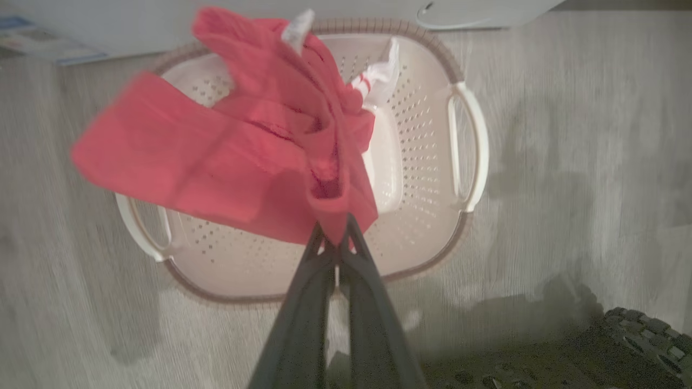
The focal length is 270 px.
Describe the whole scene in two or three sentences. Seen from above, a pale plastic basket with perforated sides and two handles sits on a greyish wood-look floor. A dark gripper reaches in from the bottom of the view and pinches red fabric over the basket. Something dark with a chunky, treaded edge is in the bottom right corner.
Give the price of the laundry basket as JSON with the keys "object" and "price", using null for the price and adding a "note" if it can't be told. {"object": "laundry basket", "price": null, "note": "The price can't be told from the photo."}
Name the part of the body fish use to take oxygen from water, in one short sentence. Fish use their gills to take oxygen from water.
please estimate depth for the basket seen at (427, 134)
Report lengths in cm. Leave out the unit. 27.7
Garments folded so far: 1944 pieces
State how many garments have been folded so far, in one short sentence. So far, 1944 pieces have been folded.
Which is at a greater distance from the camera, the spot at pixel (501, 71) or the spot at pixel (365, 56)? spot at pixel (501, 71)
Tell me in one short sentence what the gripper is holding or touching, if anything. The gripper is holding a piece of red fabric.
